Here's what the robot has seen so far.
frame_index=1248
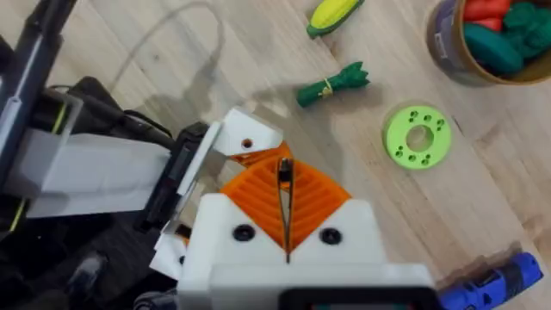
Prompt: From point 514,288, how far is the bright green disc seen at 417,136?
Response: 10.0in

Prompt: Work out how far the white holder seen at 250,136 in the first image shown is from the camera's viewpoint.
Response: 10.7in

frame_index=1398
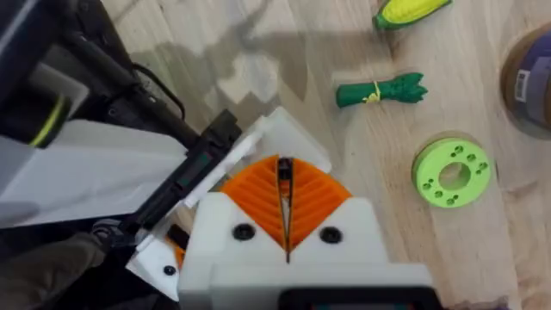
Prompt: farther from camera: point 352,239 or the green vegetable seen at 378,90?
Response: the green vegetable seen at 378,90

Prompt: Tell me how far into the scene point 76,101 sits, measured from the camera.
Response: 4.3in

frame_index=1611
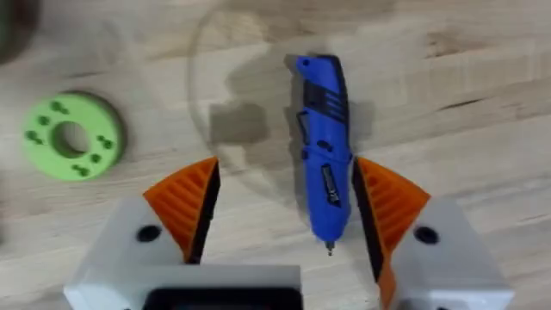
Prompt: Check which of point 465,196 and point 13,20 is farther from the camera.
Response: point 465,196

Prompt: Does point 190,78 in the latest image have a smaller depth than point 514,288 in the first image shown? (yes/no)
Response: yes

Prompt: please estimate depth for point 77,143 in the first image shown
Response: 7.8in

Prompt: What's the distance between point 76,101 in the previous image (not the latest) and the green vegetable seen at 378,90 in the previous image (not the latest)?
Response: 12.1in

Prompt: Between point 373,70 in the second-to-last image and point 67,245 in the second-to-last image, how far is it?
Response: 53.8in

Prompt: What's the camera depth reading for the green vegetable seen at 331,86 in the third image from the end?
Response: 16.5in

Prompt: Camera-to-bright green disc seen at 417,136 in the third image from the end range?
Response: 17.6in

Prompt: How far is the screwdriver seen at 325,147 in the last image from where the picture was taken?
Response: 12.4in

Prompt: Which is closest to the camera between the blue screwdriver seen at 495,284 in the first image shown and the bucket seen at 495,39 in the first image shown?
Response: the bucket

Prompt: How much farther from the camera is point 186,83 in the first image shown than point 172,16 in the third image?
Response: 5.4in

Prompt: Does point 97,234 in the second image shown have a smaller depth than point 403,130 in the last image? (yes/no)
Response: no

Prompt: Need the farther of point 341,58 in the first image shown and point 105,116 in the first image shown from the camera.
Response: point 341,58 in the first image shown

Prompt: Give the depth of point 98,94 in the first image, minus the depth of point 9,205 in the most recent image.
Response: 4.0in

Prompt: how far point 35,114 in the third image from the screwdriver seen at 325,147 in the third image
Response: 11.0in

